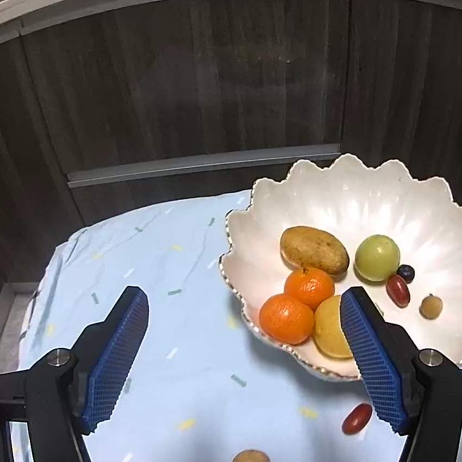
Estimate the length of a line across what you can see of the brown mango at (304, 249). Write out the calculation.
Real size ~ 7.2 cm
Edges: (279, 244), (349, 258)
Size in the image = sqrt((349 - 279)**2 + (258 - 244)**2) = 71 px
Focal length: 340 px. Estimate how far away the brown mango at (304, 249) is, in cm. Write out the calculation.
Distance from the camera = focal length * real size / size in the image = 340 * 7.2 / 71 = 34.5 cm
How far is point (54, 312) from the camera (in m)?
0.307
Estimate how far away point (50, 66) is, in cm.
49.1
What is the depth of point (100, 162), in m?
0.628
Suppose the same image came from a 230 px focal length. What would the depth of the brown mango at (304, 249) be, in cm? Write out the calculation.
Distance from the camera = focal length * real size / size in the image = 230 * 7.2 / 71 = 23.3 cm
